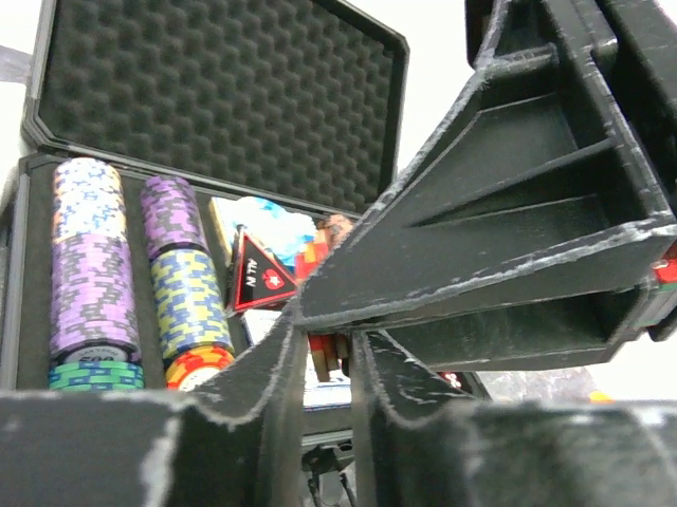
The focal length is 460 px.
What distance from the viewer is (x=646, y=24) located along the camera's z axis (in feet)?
0.366

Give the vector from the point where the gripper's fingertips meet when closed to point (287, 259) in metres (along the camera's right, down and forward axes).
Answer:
(-0.034, -0.015, 0.184)

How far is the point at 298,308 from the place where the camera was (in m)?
0.113

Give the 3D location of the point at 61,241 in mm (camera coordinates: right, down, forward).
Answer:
(-147, -6, 241)

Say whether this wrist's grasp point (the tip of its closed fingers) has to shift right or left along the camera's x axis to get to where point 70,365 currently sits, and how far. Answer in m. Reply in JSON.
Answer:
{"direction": "left", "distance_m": 0.114}

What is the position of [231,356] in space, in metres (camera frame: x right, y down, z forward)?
(-0.058, 0.056, 0.248)

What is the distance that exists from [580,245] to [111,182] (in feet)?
0.901

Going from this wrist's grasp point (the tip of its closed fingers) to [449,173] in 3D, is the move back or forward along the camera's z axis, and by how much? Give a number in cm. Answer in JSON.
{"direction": "back", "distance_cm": 3.0}

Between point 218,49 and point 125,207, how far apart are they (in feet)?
0.542

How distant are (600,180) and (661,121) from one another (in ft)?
0.063

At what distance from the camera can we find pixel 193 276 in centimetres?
26.3

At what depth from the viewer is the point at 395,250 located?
0.113 meters

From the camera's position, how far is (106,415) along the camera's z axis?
33 mm

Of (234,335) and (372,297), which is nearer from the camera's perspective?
(372,297)

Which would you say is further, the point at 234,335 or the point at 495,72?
the point at 234,335

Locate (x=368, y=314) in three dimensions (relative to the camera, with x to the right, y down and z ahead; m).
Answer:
(0.007, 0.014, 0.108)

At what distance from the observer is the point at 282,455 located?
6.6cm

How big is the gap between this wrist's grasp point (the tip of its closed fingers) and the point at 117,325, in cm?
12.3

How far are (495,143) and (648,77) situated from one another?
36 mm

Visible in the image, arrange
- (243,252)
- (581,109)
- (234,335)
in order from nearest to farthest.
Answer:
(581,109)
(234,335)
(243,252)

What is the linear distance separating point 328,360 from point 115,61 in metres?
0.310

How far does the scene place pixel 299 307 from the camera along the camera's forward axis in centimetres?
11.3

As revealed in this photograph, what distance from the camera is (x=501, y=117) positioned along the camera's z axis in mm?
124

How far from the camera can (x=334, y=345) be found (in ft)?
0.406

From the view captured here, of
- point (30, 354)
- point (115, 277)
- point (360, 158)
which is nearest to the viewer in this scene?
point (30, 354)

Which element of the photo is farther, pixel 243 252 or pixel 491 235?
pixel 243 252

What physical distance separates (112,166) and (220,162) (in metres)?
0.091
